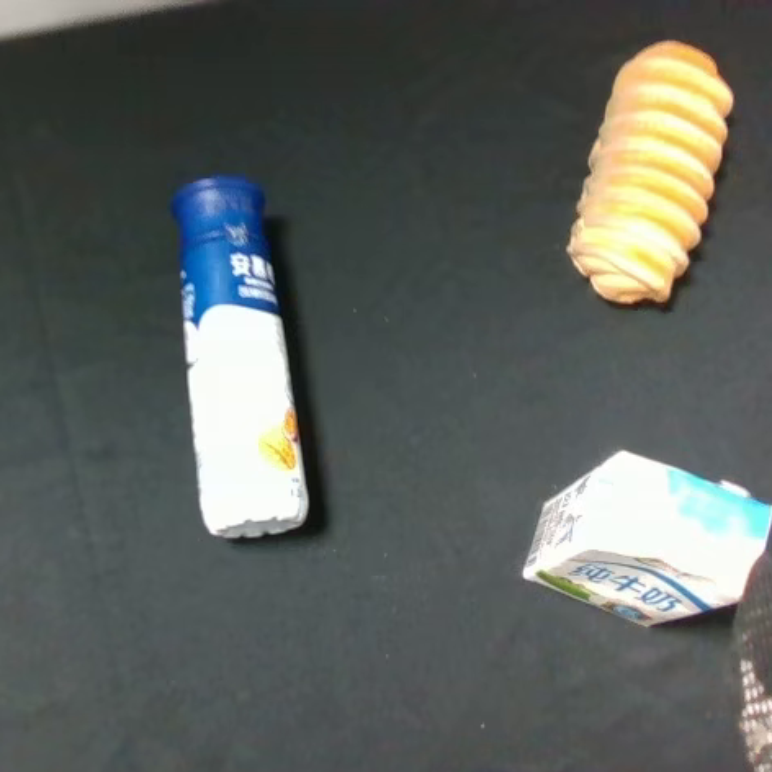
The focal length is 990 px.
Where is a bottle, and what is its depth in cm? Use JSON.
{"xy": [241, 393], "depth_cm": 46.7}
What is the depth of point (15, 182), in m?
0.553
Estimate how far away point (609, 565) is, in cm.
42.4
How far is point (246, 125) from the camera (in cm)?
56.6
